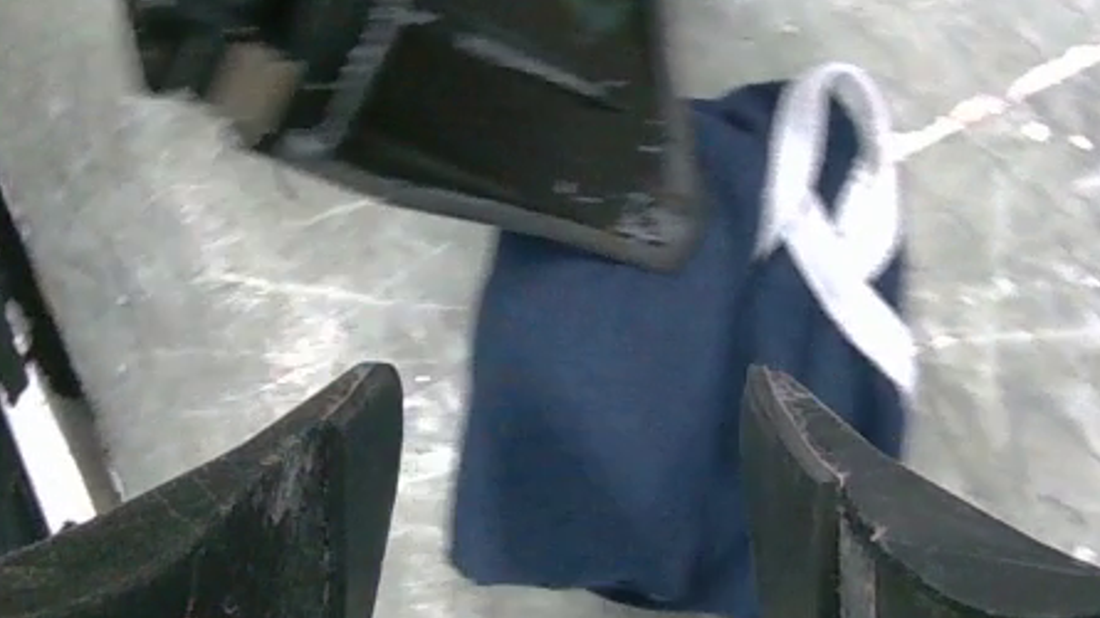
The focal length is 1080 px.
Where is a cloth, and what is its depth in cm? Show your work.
Location: (614, 344)
Edges: (658, 606), (732, 92)
Apparent size = sqrt((732 - 658)^2 + (606 - 92)^2) = 519 px
Real size ≈ 9.6 cm
Distance = focal length * real size / apparent size = 1080 * 9.6 / 519 = 20.0 cm
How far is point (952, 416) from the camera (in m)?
0.20
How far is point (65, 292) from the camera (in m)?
0.22
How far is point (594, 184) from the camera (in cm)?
17.1
